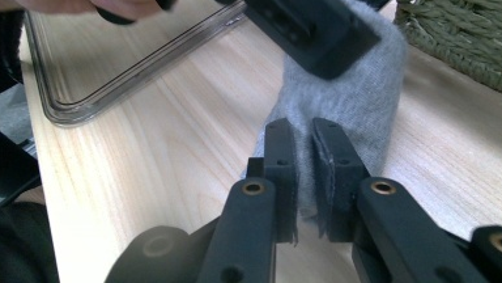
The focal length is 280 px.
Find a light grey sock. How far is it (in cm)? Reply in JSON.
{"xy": [353, 100], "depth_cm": 9.2}
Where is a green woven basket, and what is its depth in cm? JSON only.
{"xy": [475, 15], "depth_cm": 11.2}
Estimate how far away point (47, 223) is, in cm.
22.2
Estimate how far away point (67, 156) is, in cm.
16.3
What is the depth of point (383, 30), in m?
0.093
